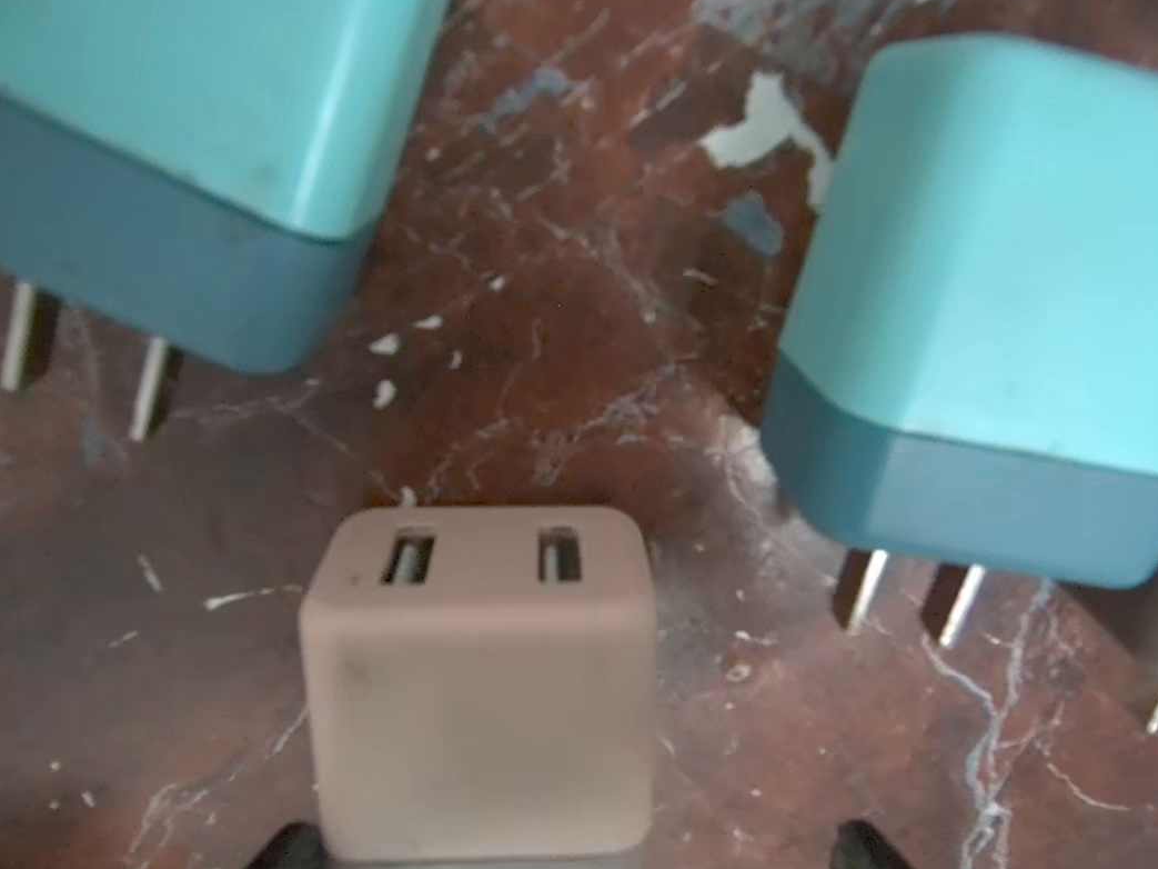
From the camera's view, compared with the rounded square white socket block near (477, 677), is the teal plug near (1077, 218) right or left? right
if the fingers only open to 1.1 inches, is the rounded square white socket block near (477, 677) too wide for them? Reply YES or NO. YES
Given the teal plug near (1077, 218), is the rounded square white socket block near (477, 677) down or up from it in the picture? down
